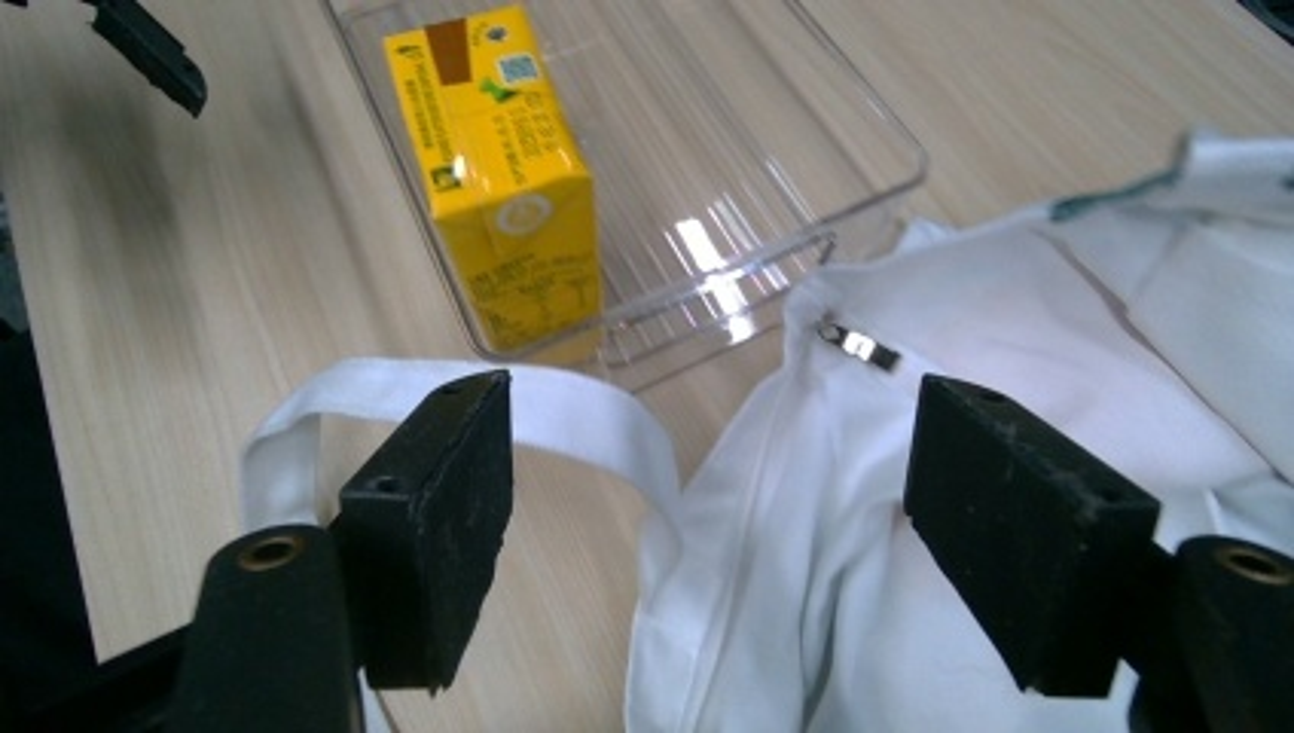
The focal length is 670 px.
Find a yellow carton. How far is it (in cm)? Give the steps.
Position in the image: (505, 175)
Edges: (433, 200), (577, 151)
Span in the image = √((577 - 433)² + (200 - 151)²) = 152 px
Physical span ≈ 3.7 cm
Depth = focal length × physical span / span in the image = 670 × 3.7 / 152 = 16.3 cm
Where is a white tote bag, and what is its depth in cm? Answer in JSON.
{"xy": [1103, 303], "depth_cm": 23.8}
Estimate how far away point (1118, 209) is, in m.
0.201
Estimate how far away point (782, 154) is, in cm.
30.6
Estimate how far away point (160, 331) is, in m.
0.271
